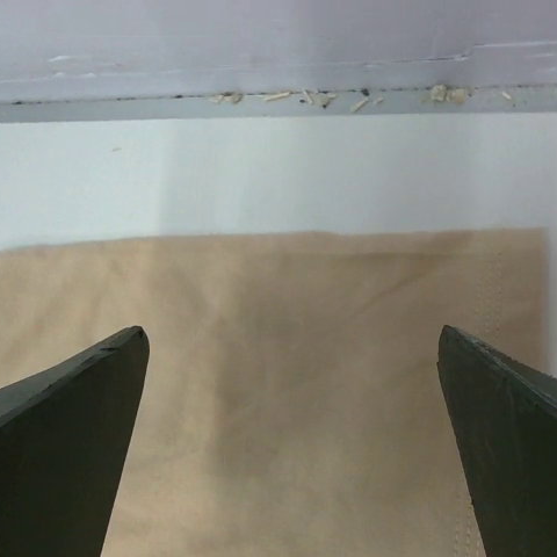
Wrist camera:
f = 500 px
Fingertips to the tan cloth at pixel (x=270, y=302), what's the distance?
4cm.
